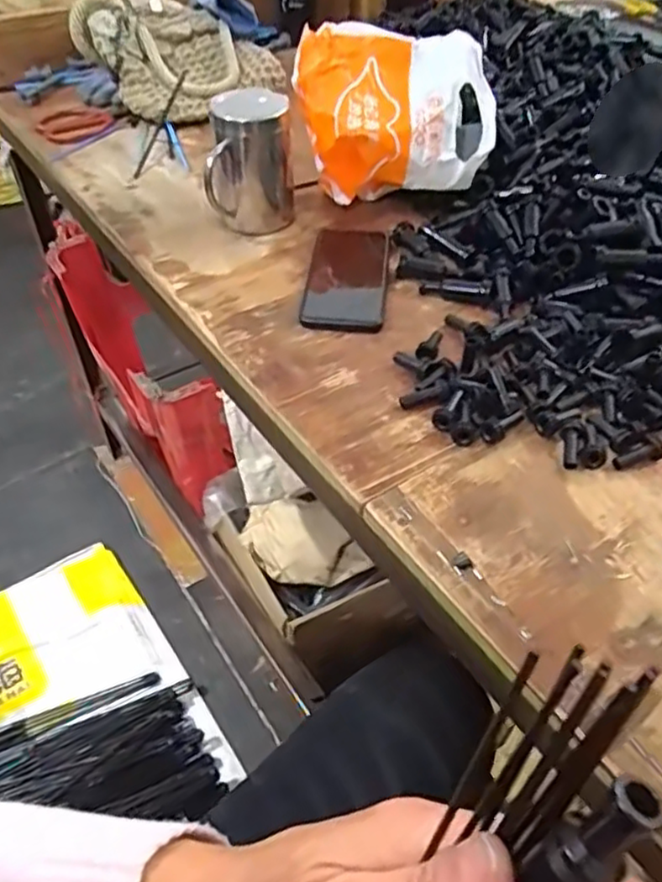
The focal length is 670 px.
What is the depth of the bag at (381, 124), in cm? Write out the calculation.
Edge pixels: (300, 110), (496, 110)
Actual size ~ 20.4 cm
Size in the image = 496 - 300 = 196 px
Depth = focal length * actual size / size in the image = 670 * 20.4 / 196 = 69.7 cm
